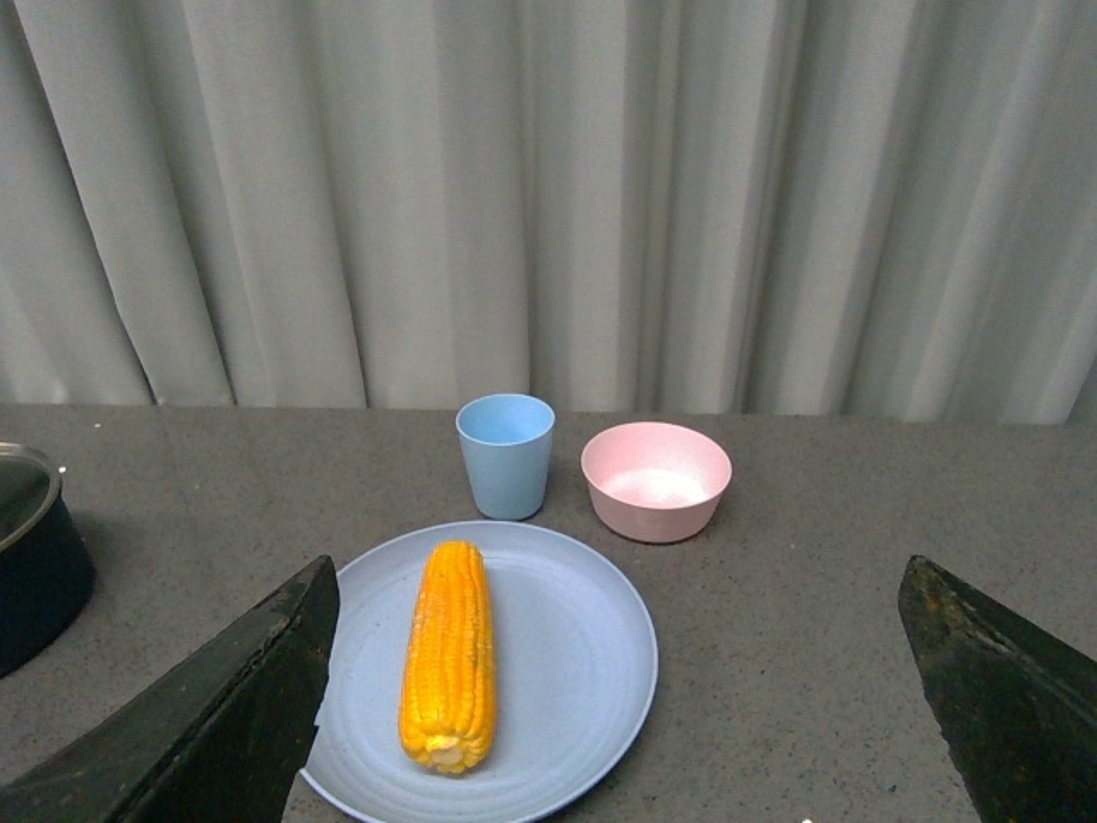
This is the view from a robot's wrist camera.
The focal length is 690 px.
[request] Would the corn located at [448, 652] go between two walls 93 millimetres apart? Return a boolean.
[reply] True
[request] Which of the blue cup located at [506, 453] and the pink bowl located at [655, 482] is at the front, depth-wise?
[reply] The blue cup
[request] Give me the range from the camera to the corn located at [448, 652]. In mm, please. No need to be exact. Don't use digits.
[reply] Three hundred seventy-six millimetres
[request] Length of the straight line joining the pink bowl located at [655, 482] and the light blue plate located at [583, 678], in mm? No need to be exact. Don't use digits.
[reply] Two hundred sixteen millimetres
